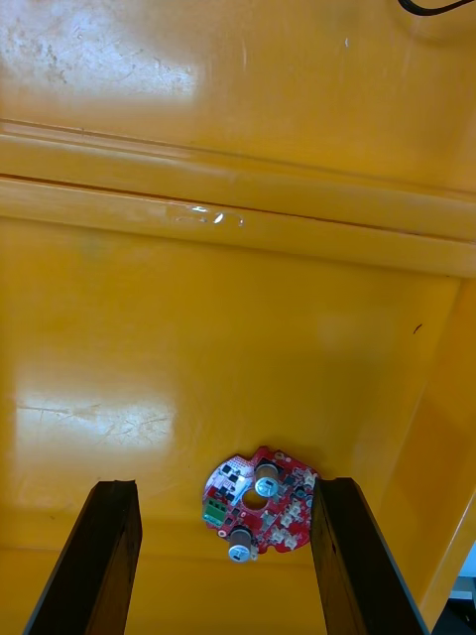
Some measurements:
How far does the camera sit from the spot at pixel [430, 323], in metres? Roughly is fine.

roughly 0.25 m

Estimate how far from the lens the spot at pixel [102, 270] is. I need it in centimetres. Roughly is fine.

roughly 23 cm

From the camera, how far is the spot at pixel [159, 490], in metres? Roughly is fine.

roughly 0.29 m

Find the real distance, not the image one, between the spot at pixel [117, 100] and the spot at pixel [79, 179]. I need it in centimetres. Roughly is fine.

roughly 7 cm

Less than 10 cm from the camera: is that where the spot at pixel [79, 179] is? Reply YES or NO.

NO

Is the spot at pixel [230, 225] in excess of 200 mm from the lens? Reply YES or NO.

NO

